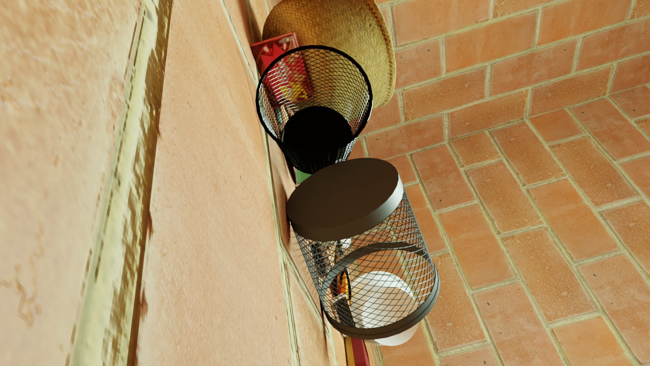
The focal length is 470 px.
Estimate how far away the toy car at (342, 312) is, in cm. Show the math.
Endpoints: (341, 294), (351, 327)
Real size ≈ 7.5 cm
Size in pixels = sqrt((351 - 341)^2 + (327 - 294)^2) = 34 px
Depth = focal length * real size / size in pixels = 470 * 7.5 / 34 = 103.7 cm
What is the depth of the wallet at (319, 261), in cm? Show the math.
Endpoints: (315, 242), (324, 275)
Real size ≈ 7.4 cm
Size in pixels = sqrt((324 - 315)^2 + (275 - 242)^2) = 34 px
Depth = focal length * real size / size in pixels = 470 * 7.4 / 34 = 102.3 cm
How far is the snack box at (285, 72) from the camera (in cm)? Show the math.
Endpoints: (272, 37), (294, 103)
Real size ≈ 13.7 cm
Size in pixels = sqrt((294 - 272)^2 + (103 - 37)^2) = 70 px
Depth = focal length * real size / size in pixels = 470 * 13.7 / 70 = 92.0 cm
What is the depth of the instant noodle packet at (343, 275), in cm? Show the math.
Endpoints: (348, 238), (348, 305)
Real size ≈ 17.4 cm
Size in pixels = 305 - 238 = 67 px
Depth = focal length * real size / size in pixels = 470 * 17.4 / 67 = 122.1 cm
